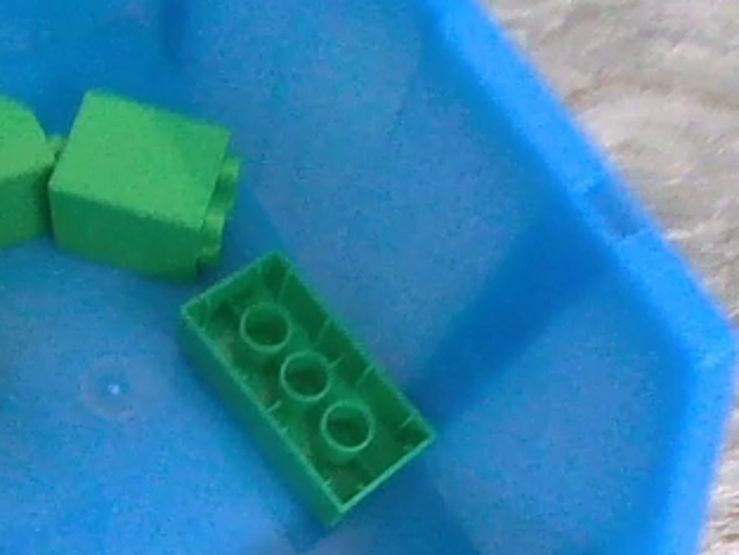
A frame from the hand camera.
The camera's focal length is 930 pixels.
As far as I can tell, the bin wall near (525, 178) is 16.9 cm from the camera.
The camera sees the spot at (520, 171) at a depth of 16.9 cm.
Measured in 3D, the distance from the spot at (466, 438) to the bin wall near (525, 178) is 7.5 cm.
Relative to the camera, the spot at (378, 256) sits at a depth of 22.1 cm.
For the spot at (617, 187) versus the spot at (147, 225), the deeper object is the spot at (147, 225).
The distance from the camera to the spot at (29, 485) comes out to 22.1 cm.
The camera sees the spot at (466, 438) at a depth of 21.9 cm.
